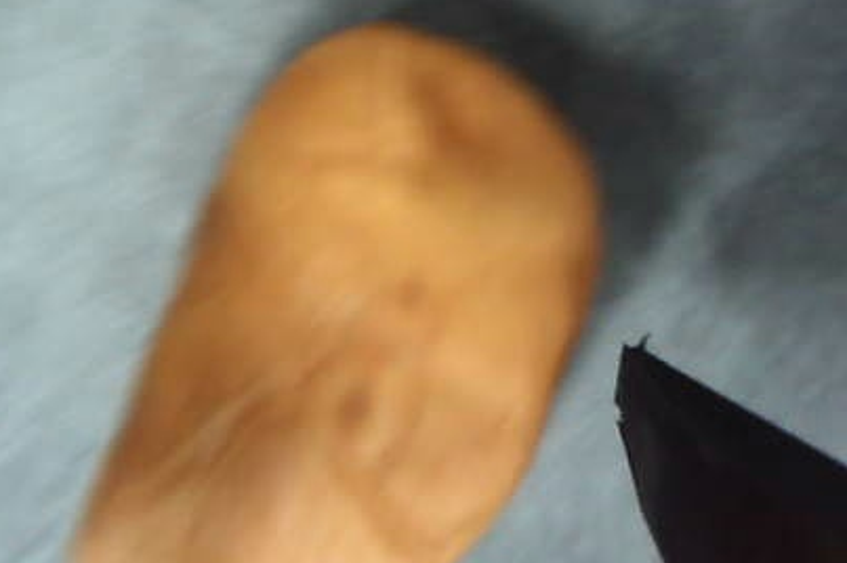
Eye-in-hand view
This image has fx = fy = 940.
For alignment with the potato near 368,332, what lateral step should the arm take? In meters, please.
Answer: 0.008 m to the right
